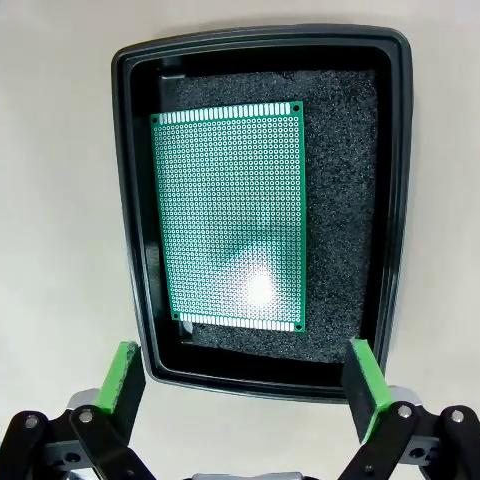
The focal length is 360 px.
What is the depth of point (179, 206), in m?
0.19
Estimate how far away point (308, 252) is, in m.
0.18
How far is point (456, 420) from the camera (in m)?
0.08
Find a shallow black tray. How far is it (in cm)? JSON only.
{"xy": [396, 200], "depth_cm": 14.7}
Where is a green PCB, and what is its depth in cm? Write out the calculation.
Location: (231, 214)
Opposite edges: (226, 106), (238, 327)
Apparent size = √((238 - 226)² + (327 - 106)²) = 221 px
Actual size ≈ 12.1 cm
Distance = focal length · actual size / apparent size = 360 · 12.1 / 221 = 19.7 cm
